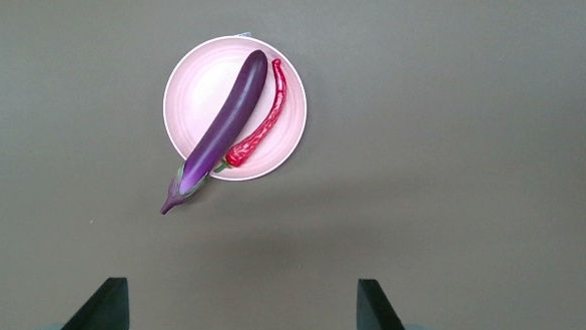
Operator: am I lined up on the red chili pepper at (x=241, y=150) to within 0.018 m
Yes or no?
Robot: no
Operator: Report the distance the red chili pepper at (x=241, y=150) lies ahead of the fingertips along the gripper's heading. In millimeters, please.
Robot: Something like 377 mm.
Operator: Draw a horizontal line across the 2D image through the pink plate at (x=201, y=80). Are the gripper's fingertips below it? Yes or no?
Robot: Yes.
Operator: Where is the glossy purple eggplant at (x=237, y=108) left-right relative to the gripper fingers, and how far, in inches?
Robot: For the glossy purple eggplant at (x=237, y=108): 1.2 in left.
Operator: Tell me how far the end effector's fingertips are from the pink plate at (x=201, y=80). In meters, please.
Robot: approx 0.420 m
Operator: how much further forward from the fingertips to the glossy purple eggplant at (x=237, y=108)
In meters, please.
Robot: About 0.356 m.
